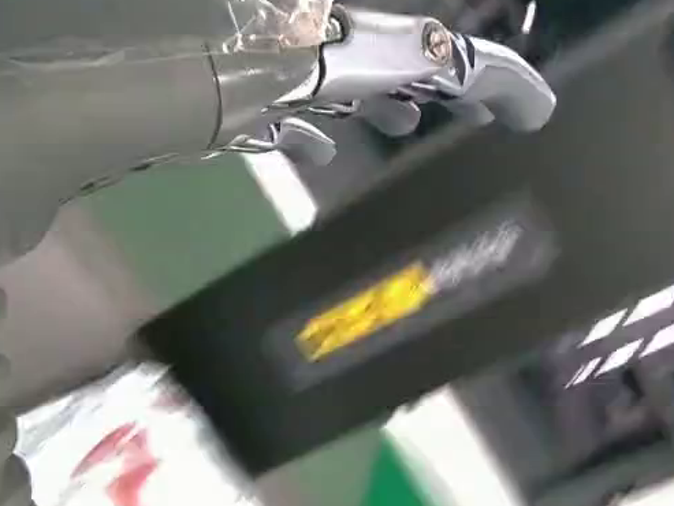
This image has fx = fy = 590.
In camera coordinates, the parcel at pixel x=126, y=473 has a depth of 36.2 centimetres.
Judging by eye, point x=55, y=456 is 32.8 centimetres from the camera.
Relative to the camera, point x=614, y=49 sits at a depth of 31.1 centimetres.
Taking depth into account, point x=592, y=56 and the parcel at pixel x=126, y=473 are 36.4 centimetres apart.
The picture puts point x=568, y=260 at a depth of 35.2 centimetres.
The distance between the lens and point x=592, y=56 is 31.5 centimetres.
